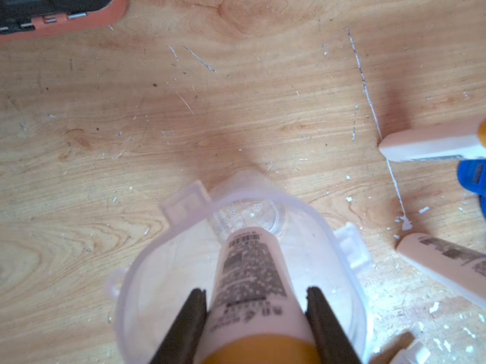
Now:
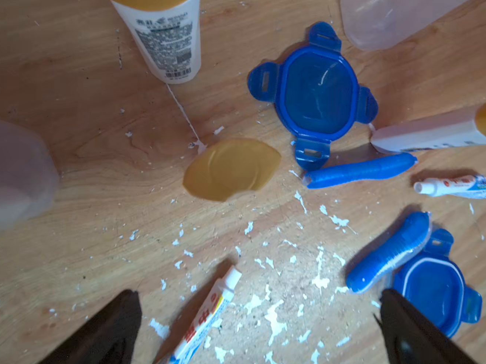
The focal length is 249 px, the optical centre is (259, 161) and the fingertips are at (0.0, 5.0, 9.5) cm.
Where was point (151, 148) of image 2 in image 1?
[365, 214]
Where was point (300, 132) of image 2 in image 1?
out of view
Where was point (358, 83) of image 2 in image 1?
out of view
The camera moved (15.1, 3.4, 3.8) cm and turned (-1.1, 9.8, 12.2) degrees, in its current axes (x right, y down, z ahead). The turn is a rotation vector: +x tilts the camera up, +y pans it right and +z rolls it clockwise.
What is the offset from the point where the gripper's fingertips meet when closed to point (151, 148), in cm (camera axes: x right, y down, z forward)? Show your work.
In image 1: (365, 214)
Lens distortion: small
With the camera's turn undone = (365, 214) rotated by (1.1, -9.8, -12.2) degrees = (325, 188)
Disparity in x = 325 - 151 = 174 px
Pixels from centre = 325 - 259 = 66 px
Depth = (focal length * move right - pixels from centre * move ahead) / disparity = (249 * 15.1 - 66 * 3.8) / 174 = (3759.9 - 250.8) / 174 = 3509.1 / 174 = 20.2 cm
Right of the camera = (x - centre x) * depth / focal length = (151 - 259) * 20.2 / 249 = -8.8 cm
Down from the camera = (y - centre y) * depth / focal length = (148 - 161) * 20.2 / 249 = -1.1 cm
Offset = (right, down, depth) - fingertips = (-8.8, -1.1, 20.2) - (0.0, 5.0, 9.5) = (-8.8, -6.1, 10.7) cm
Is that point where the fingertips would close? no
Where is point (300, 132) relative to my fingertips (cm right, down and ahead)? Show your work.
In image 1: out of view, so can't triangulate
Depth by eye: about 22.4 cm
Right of the camera: about 3.7 cm
Down from the camera: about -2.4 cm
Offset = (right, down, depth) - fingertips = (3.7, -2.4, 22.4) - (0.0, 5.0, 9.5) = (3.7, -7.4, 12.9) cm
Is that point where the fingertips would close? no
